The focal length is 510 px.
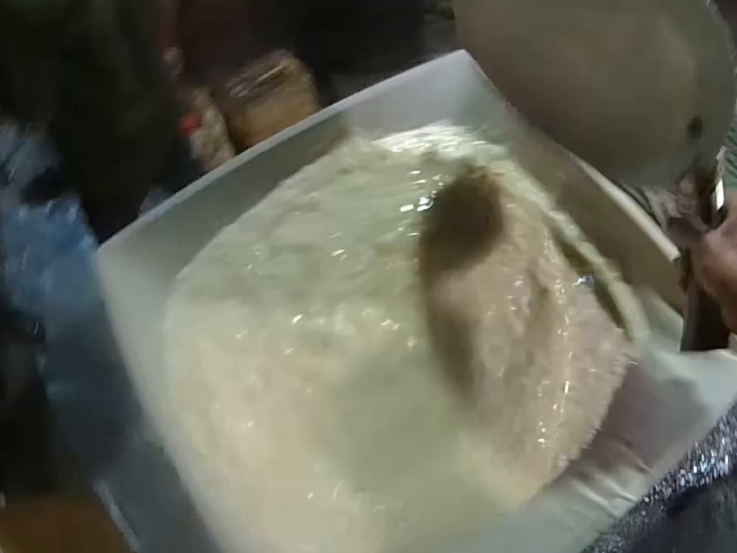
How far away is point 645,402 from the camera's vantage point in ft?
1.465

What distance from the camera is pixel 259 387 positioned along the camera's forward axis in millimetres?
514

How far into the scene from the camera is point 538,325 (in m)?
0.516

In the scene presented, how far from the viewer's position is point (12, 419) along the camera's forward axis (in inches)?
60.41

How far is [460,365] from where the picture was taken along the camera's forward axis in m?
0.501

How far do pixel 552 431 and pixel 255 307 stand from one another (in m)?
0.342

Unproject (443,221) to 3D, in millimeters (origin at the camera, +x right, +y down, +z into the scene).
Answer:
(83, -62, 559)

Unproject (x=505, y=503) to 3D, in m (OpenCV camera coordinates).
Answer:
(0.126, 0.218, 0.436)

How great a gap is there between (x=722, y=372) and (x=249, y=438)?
49.5 cm

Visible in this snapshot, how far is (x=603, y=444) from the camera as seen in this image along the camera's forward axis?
1.456ft

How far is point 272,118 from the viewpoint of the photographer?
1.683 metres

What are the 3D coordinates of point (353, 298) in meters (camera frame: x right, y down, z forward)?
(-0.016, 0.023, 0.539)

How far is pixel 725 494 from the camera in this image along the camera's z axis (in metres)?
1.212

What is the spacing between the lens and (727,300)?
29.1 centimetres
